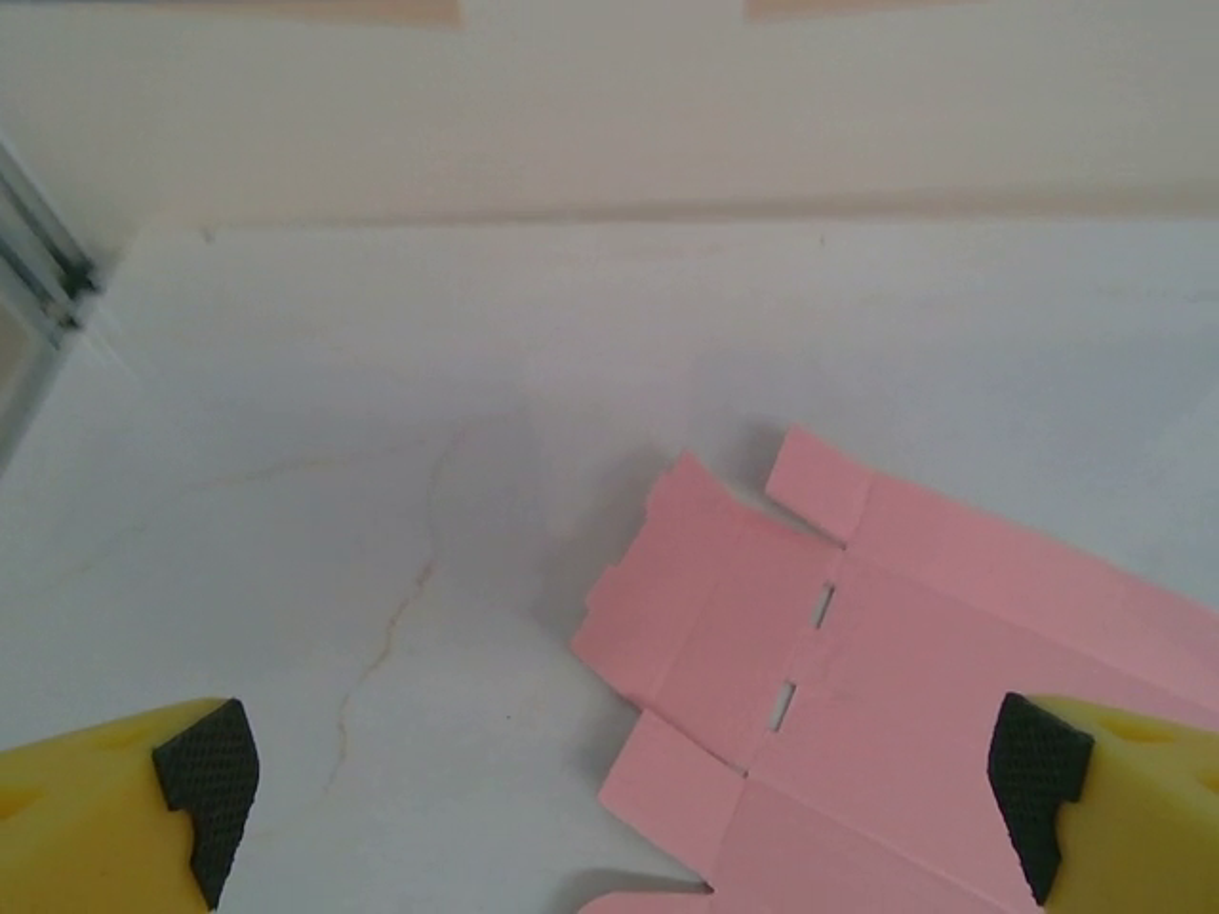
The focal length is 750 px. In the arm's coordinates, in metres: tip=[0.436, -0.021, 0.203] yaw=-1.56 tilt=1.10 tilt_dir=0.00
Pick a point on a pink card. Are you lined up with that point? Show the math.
Pink card: pixel (802, 760)
Where the gripper would land, going straight down: (618, 911)
Gap right in the image ≈ 0.066 m
Gap up in the image ≈ 0.045 m
Image right, in the arm's axes = (cos(yaw), sin(yaw)) = (cos(-1.56), sin(-1.56)) = (0.011, -1.000)
Image up, in the arm's axes = (-sin(yaw), cos(yaw)) = (1.000, 0.011)
Move = gap right × image right + gap up × image up = 0.066 × (0.011, -1.000) + 0.045 × (1.000, 0.011) = (0.046, -0.066) m
Target = tip + move = (0.436, -0.021) + (0.046, -0.066) = (0.482, -0.087) m
Distance to move = √(0.046² + (-0.066)²) = 0.080 m
Lined up (within 0.02 m)? 0.080 ≥ 0.02, so no
